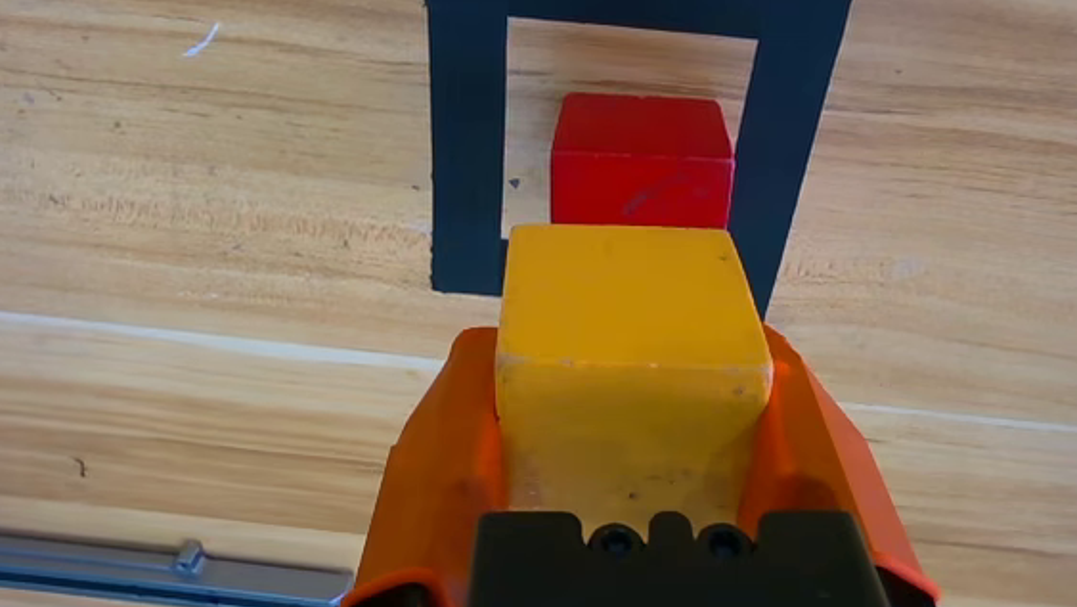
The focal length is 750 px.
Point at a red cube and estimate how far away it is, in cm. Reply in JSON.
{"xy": [641, 157], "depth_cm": 16.0}
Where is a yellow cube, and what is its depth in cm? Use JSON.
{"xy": [634, 345], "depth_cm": 12.1}
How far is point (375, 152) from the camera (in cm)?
20.6
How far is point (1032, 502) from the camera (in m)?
0.265
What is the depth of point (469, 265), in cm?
22.4
